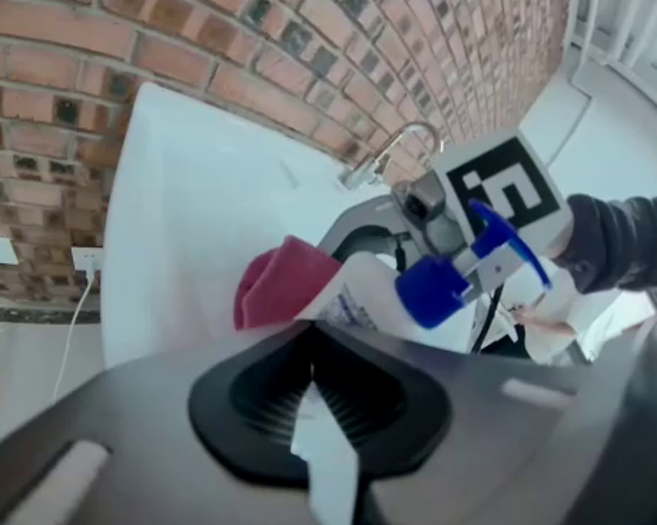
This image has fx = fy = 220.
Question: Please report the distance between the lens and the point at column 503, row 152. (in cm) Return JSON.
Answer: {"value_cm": 9.9}

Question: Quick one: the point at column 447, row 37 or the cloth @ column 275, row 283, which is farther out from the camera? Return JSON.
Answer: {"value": "point at column 447, row 37"}

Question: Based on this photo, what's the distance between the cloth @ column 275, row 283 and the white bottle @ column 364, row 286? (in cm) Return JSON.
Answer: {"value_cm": 6.2}

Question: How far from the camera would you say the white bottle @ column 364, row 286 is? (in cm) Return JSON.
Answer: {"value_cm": 10.4}

